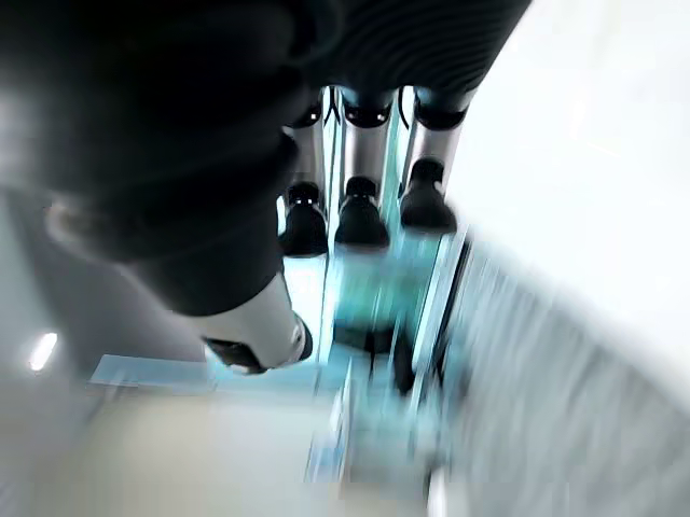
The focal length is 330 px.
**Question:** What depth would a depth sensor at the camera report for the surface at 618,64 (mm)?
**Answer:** around 266 mm

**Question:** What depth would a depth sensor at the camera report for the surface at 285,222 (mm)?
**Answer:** around 184 mm

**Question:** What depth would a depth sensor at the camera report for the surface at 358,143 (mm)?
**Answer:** around 146 mm

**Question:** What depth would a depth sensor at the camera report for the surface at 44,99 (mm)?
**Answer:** around 47 mm

